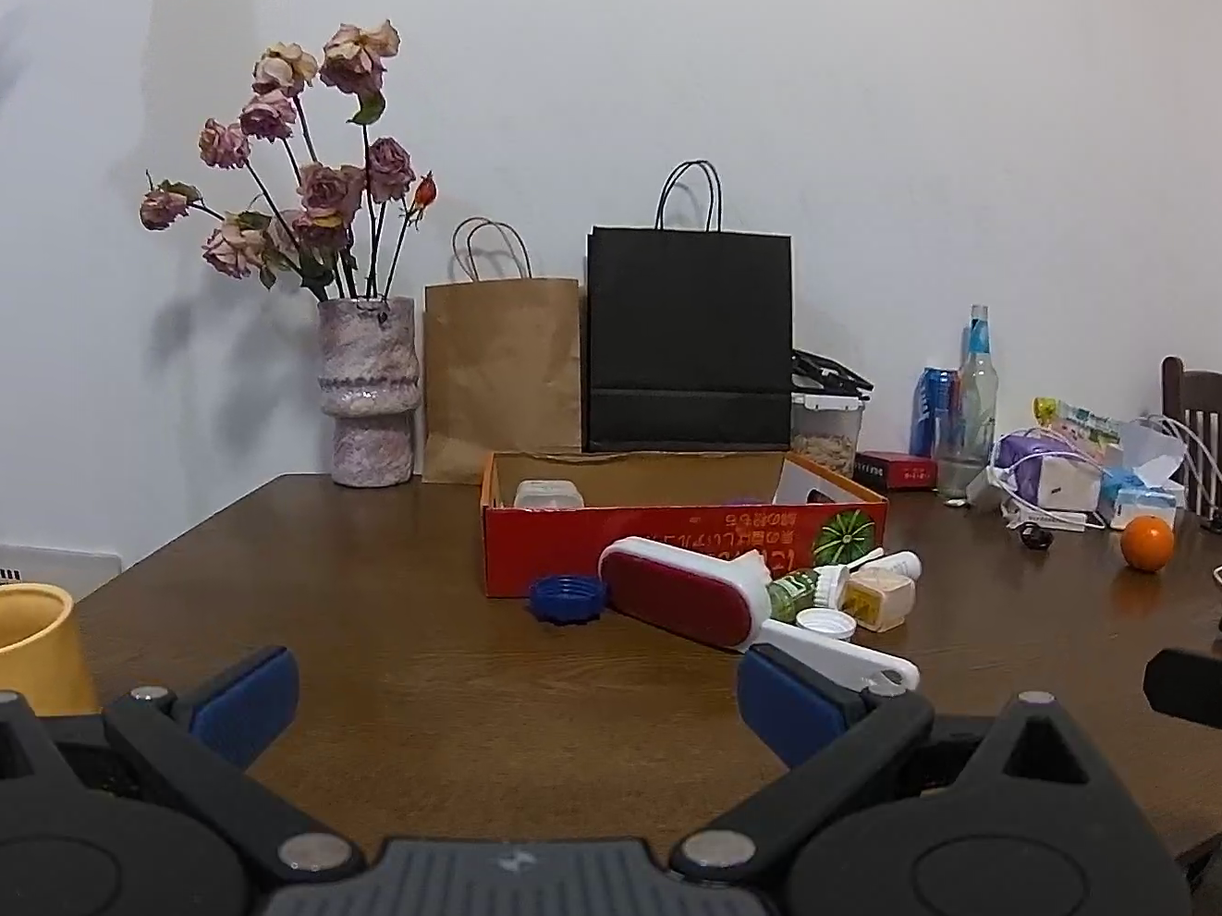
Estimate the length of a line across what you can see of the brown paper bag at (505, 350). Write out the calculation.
True size ≈ 20.6 cm
Endpoints: (423, 350), (579, 350)
Apparent size = 579 - 423 = 156 px
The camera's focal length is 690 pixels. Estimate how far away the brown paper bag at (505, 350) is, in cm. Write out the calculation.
Distance = focal length · true size / apparent size = 690 · 20.6 / 156 = 91.1 cm
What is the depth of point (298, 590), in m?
0.528
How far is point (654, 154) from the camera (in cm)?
85.6
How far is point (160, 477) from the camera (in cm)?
100.5
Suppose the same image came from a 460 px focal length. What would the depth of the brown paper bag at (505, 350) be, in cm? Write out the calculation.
Distance = focal length · true size / apparent size = 460 · 20.6 / 156 = 60.7 cm
